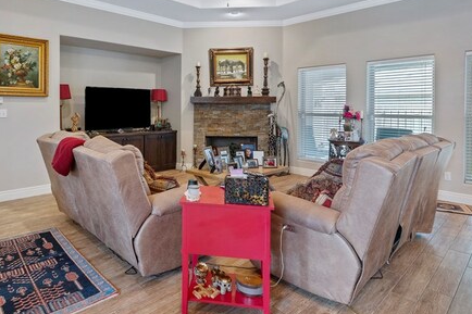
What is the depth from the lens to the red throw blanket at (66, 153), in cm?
257.0
